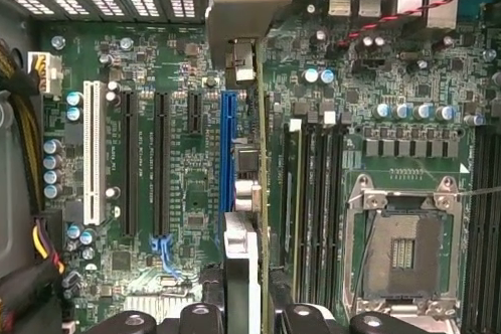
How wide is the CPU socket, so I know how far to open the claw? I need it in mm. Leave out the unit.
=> 78
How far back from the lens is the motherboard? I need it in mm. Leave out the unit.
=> 251
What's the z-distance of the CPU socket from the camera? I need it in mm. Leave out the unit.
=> 257
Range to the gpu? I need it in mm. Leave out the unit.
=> 131
